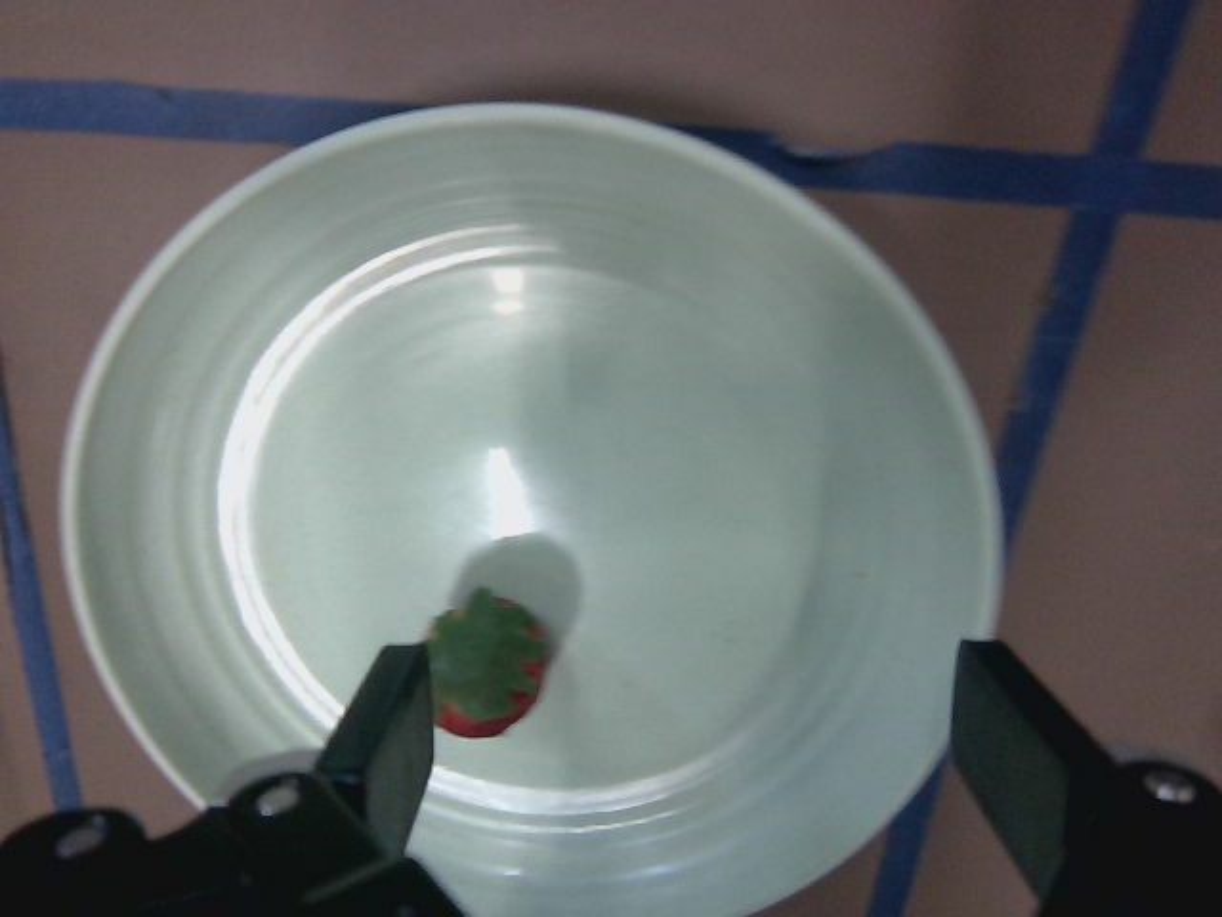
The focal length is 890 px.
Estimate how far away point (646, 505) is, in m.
0.197
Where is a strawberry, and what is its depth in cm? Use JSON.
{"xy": [489, 654], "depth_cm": 20.3}
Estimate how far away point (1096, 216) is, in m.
0.171
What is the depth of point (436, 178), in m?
0.172
